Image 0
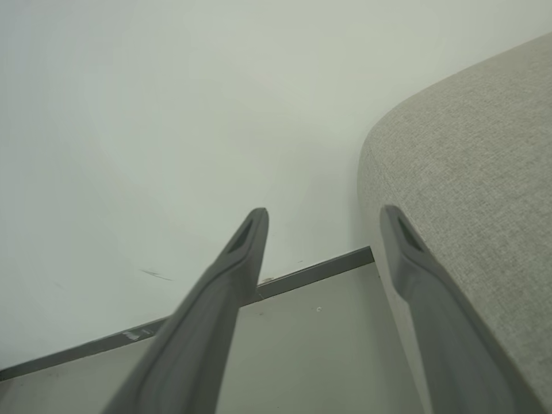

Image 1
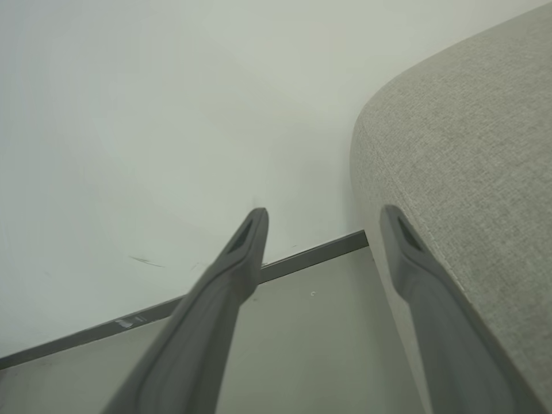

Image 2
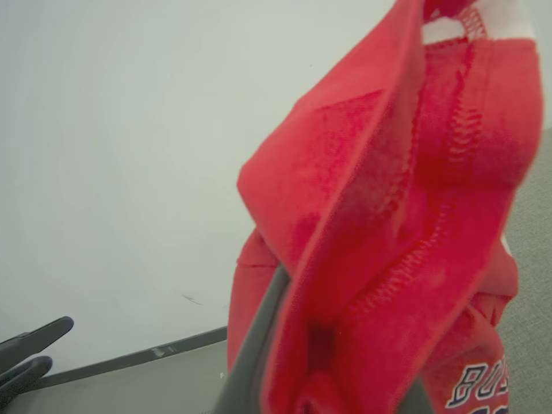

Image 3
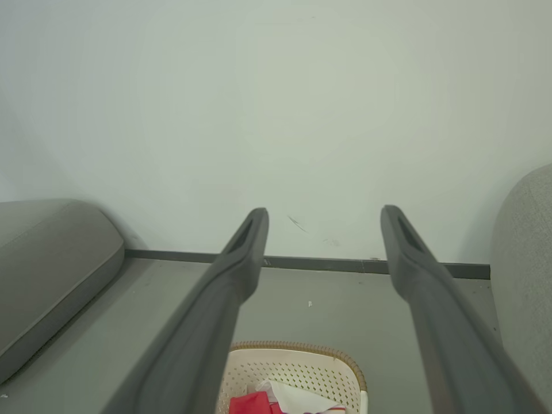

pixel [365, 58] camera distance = 0.419 meters.
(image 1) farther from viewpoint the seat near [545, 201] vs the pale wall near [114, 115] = The pale wall.
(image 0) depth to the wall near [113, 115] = 0.378 meters.
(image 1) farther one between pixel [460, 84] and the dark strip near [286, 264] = The dark strip near [286, 264].
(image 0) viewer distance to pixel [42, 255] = 0.550 meters.
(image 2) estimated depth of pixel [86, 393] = 0.876 meters.
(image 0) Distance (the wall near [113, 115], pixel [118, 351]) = 0.615 meters.
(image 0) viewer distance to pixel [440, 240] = 0.151 meters.
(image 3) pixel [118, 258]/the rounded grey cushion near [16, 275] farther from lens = Pixel [118, 258].
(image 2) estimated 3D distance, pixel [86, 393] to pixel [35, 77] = 0.861 meters.
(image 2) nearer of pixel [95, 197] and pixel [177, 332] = Pixel [95, 197].
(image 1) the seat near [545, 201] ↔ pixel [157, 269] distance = 0.604 meters.
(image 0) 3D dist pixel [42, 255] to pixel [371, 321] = 0.598 meters.
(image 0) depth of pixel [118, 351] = 0.732 meters.
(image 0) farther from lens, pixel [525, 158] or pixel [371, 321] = Pixel [371, 321].
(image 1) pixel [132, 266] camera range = 0.579 meters.
